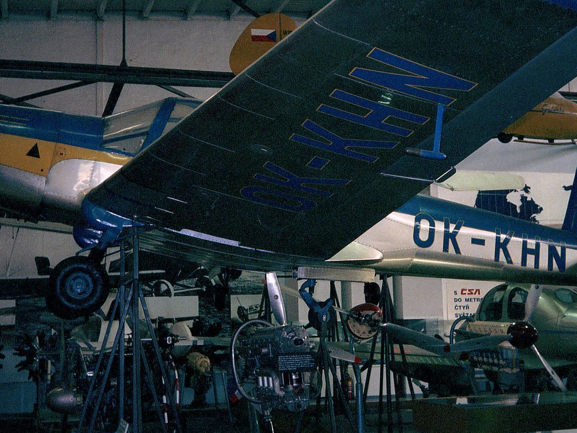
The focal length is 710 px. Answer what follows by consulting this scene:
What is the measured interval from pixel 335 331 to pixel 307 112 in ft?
19.2

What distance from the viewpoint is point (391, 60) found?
2797 mm

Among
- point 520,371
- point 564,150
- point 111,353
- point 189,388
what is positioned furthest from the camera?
point 564,150

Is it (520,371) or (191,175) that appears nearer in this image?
(191,175)

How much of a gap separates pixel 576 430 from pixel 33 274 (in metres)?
13.2

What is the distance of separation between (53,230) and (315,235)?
484 centimetres

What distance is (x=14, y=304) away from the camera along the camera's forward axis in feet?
46.2

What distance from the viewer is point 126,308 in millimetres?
4644

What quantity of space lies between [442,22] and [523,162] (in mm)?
14766

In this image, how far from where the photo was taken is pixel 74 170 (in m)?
5.34

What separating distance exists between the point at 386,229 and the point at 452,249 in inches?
26.1

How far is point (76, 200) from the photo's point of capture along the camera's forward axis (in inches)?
209

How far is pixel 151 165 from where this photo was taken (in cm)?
397

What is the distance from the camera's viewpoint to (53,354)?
11.0 m

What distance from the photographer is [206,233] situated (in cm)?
497

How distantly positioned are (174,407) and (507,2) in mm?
3427

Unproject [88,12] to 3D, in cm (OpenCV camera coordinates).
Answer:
(-401, -410, 1417)

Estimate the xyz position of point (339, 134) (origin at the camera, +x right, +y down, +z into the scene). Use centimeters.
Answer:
(25, -40, 344)

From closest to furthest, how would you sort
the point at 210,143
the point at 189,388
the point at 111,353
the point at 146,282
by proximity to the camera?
the point at 210,143, the point at 111,353, the point at 146,282, the point at 189,388

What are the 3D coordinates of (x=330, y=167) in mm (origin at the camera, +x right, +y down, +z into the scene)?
(224, -265, 3780)

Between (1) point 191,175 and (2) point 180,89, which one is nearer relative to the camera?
(1) point 191,175

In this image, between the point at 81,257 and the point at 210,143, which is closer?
the point at 210,143

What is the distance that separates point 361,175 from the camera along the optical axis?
3.87m
